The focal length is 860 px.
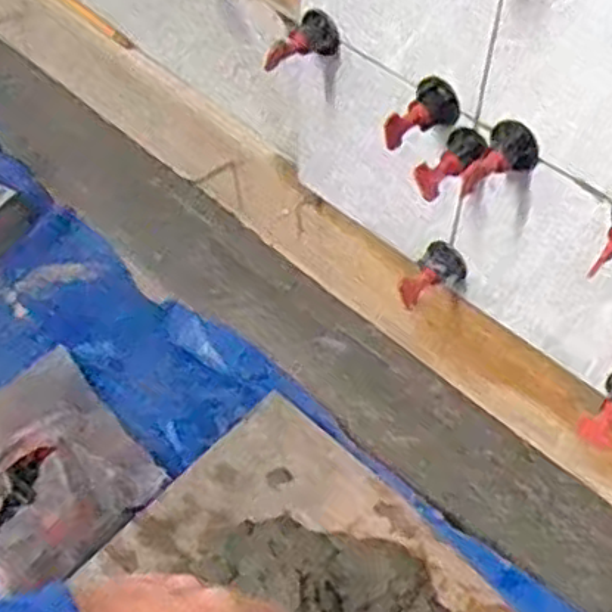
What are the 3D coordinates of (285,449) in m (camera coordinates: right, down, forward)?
(-0.021, 0.153, 0.941)

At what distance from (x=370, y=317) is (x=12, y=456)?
409mm

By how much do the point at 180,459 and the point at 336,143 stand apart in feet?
1.453

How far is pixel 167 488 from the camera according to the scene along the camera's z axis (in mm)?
911

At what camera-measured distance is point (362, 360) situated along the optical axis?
83.9 centimetres

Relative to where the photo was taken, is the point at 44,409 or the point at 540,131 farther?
the point at 44,409

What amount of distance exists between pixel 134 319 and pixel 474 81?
0.681 meters

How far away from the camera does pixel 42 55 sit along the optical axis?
89.5 centimetres

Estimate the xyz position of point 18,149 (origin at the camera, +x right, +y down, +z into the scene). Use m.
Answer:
(-0.401, -0.220, 1.219)

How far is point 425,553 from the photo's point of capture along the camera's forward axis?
86.6cm

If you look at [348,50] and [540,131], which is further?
[348,50]

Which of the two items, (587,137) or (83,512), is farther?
(83,512)

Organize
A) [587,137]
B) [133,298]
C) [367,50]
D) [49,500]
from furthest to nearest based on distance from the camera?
[133,298]
[49,500]
[367,50]
[587,137]

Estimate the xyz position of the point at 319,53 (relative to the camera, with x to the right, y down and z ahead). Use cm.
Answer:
(0.9, -17.0, 57.0)

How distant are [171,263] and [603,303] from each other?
2.114ft

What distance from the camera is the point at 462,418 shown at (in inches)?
29.47

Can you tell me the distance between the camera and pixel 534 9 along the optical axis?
0.427 m

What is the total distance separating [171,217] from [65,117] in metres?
0.235

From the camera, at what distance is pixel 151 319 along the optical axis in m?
1.072

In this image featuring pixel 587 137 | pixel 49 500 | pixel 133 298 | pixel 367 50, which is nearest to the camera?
pixel 587 137

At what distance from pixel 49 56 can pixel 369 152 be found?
0.454 metres

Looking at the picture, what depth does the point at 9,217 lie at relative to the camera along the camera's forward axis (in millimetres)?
1123

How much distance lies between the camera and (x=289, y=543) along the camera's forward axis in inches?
34.09
